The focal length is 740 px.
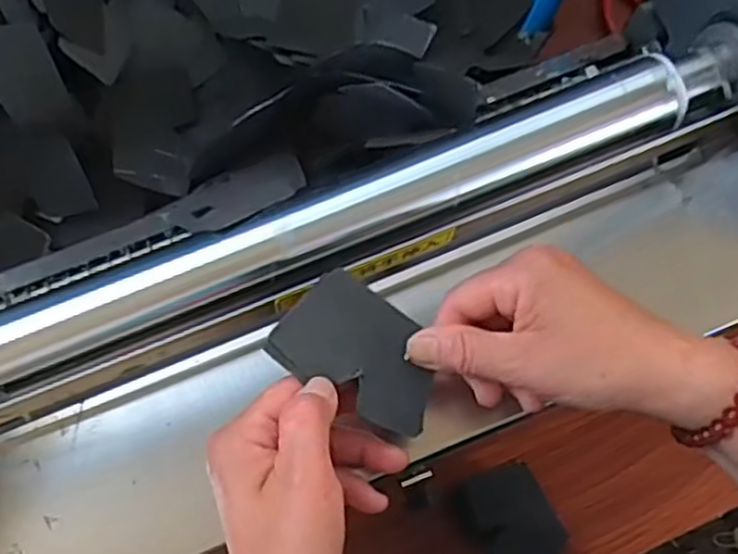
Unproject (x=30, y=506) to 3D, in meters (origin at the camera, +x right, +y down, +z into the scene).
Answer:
(-0.177, 0.120, 0.362)

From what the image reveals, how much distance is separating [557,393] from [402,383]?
2.85 inches

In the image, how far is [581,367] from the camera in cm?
32.1

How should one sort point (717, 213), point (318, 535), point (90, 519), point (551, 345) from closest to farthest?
point (318, 535)
point (551, 345)
point (90, 519)
point (717, 213)

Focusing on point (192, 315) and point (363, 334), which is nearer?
point (363, 334)

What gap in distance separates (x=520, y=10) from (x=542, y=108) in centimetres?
18.8

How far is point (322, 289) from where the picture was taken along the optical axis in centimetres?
34.4

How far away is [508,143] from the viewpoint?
402 mm

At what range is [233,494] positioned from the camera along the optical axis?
0.954 ft

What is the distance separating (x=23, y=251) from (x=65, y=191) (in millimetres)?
54

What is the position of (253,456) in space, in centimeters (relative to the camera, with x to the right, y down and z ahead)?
(-4.9, 7.6, 29.9)

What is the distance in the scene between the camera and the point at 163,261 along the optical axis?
37.6 cm

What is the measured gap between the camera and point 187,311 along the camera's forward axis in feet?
1.260

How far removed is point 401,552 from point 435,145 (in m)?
0.296

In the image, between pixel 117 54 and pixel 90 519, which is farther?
pixel 117 54

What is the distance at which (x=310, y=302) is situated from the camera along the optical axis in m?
0.338

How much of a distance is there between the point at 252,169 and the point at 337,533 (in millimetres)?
260

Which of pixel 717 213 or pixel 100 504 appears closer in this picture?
pixel 100 504

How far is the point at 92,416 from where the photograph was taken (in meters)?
0.379

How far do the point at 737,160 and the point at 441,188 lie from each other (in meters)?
0.190

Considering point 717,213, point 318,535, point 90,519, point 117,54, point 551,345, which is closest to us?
point 318,535

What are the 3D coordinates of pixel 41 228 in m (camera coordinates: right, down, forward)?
(-0.230, -0.030, 0.522)

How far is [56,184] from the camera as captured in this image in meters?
0.509
